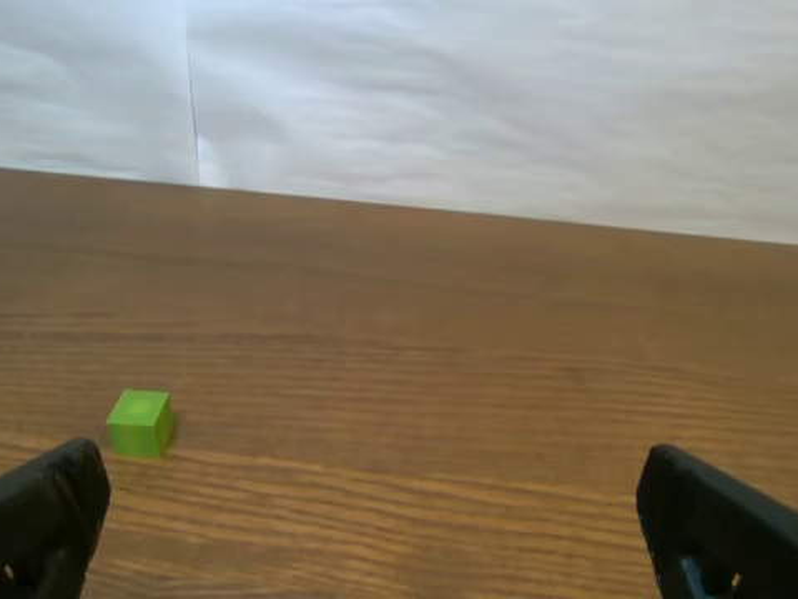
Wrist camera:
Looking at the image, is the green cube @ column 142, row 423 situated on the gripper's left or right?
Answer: left
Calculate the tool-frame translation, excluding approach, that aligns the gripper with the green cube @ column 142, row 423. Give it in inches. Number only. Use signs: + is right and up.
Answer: (-5.0, -4.8)
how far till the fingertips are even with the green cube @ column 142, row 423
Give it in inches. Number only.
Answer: 6.1
